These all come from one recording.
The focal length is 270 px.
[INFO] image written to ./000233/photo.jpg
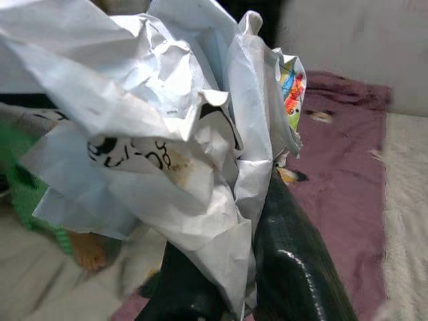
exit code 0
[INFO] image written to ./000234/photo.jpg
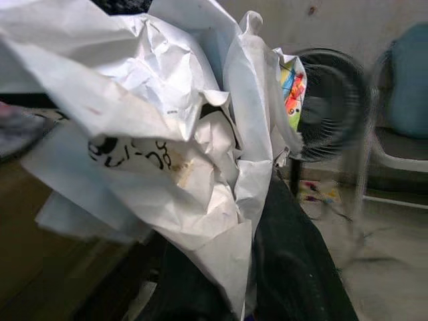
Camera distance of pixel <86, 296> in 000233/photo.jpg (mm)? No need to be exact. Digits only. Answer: 902
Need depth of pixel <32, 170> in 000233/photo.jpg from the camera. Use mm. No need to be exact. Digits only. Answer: 62
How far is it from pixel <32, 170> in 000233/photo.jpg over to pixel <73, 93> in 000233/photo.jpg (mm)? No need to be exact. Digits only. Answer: 25
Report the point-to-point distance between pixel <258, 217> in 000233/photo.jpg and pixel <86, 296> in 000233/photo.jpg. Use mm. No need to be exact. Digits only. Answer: 1040
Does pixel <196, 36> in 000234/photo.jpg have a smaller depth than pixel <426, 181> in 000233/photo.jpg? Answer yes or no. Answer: Yes.
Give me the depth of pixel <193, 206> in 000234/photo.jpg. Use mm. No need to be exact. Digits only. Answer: 59
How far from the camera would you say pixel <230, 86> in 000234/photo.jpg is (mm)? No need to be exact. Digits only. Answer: 72
